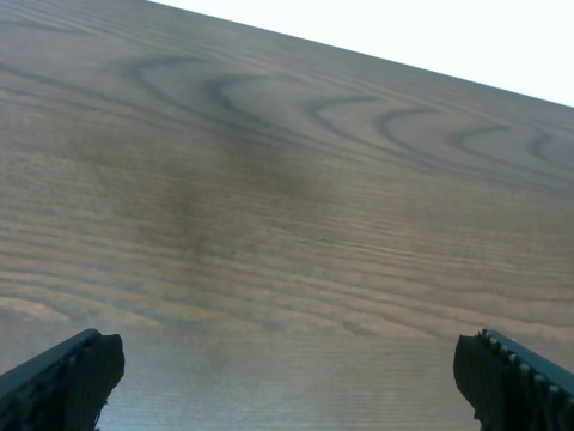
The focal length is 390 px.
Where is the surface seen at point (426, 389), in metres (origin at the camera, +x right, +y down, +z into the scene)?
(0.138, 0.172, 0.381)

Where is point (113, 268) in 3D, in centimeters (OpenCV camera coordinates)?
(-15.1, 4.6, 33.8)

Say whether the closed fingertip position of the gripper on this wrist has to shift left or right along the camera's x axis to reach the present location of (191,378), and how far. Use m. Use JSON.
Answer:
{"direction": "left", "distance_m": 0.080}

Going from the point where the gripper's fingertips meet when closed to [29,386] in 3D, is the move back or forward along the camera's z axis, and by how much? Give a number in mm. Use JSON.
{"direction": "back", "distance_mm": 26}

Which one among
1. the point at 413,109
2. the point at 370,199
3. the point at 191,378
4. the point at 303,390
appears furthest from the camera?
the point at 413,109

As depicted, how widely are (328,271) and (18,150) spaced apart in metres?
0.308

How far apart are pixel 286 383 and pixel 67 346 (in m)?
0.294

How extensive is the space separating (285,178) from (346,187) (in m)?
0.070

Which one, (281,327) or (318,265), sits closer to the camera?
(281,327)

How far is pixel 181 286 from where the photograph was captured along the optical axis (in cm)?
34.9

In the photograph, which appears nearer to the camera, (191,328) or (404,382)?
(191,328)

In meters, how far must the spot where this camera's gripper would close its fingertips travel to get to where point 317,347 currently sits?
0.285

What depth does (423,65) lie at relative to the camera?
52.3 centimetres

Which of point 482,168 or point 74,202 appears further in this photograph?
point 482,168

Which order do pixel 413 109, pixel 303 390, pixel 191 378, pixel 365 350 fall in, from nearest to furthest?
1. pixel 191 378
2. pixel 303 390
3. pixel 365 350
4. pixel 413 109

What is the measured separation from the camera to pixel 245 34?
1.516 feet

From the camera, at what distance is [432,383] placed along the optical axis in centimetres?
38.4

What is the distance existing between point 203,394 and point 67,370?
0.894ft

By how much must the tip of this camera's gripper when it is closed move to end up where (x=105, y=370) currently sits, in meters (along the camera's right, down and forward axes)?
(-0.047, 0.006, 0.005)

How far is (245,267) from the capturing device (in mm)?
371

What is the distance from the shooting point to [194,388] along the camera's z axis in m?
0.325

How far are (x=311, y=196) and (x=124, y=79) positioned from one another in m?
0.228

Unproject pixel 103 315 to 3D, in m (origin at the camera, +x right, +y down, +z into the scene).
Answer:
(-0.153, 0.083, 0.324)

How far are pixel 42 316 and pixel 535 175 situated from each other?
58.9 centimetres

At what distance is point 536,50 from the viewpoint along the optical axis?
493 millimetres

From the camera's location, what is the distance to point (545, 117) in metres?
0.566

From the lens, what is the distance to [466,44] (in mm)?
487
